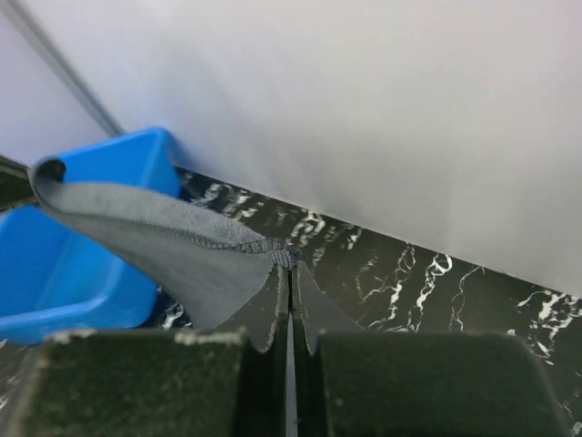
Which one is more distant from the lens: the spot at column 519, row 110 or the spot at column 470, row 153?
the spot at column 470, row 153
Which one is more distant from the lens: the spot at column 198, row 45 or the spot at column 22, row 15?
the spot at column 22, row 15
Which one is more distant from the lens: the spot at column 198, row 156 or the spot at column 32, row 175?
the spot at column 198, row 156
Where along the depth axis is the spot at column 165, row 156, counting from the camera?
approx. 67.1 cm
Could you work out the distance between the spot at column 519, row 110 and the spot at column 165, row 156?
approx. 57.6 cm
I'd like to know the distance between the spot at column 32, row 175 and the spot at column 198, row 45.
approx. 26.1 cm
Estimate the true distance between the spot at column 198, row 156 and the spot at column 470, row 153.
approx. 51.3 cm
